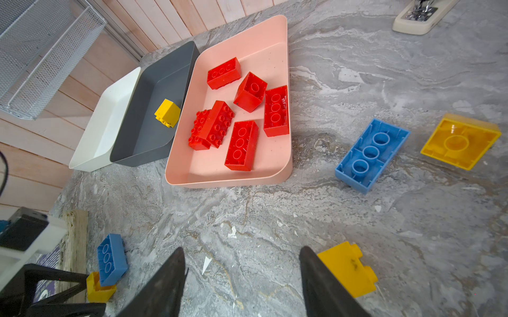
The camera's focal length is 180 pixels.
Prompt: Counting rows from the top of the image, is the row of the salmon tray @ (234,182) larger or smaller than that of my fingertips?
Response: smaller

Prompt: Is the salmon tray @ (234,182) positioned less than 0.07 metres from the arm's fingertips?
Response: no

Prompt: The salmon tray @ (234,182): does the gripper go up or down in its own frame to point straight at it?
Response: down

